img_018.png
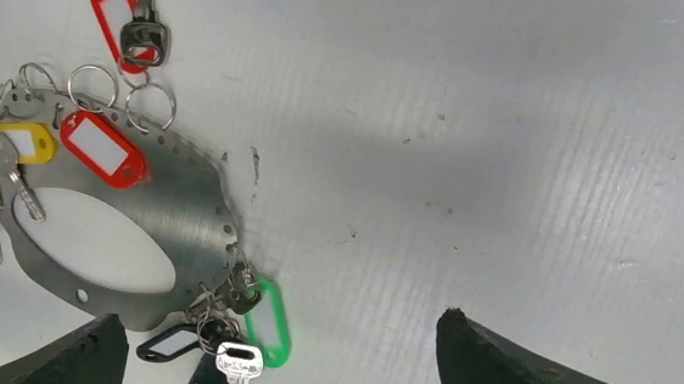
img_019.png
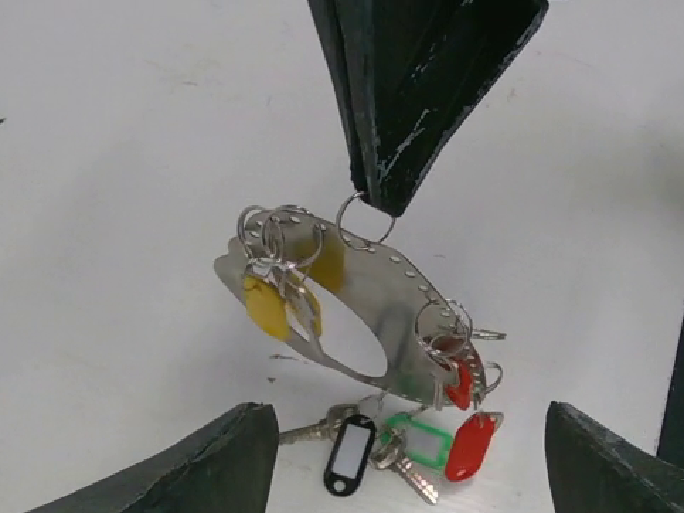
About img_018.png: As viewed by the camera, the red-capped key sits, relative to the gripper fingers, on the left.
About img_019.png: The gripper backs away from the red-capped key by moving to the left.
